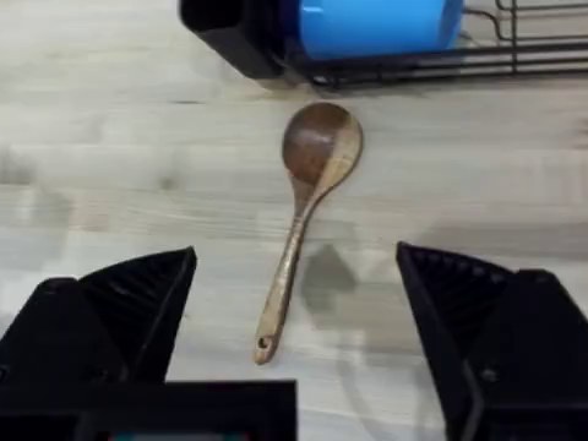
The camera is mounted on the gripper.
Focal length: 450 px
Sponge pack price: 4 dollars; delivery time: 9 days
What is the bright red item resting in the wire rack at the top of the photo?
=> The item in the wire rack is blue, not red, and looks like a cup or container.
Identify the one closer to the camera: the spot at (142, 21) or the spoon at (303, 210). Tell me briefly.
=> The spoon at (303, 210), I think.
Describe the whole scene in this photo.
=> A wooden spoon lies on a pale wood-grain surface, with its bowl pointing towards the top of the view. Above it is part of a black wire rack holding a blue item, with a black box-shaped holder at its left. Two black gripper fingers reach in from the lower left and right.
Please tell me the depth of the spot at (239, 34) as seen from the camera. Answer in a sentence.
=> The spot at (239, 34) sits about 310 mm away.
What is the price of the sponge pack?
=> 4 dollars
How far would I have to move to get from the spoon at (303, 210) to the spot at (466, 123) in a straight line? Tell me briefly.
=> 160 mm
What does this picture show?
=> It shows a wooden spoon lying on a light wood-grain surface between a black gripper's fingers, near a black wire rack.
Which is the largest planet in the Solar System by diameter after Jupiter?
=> Saturn
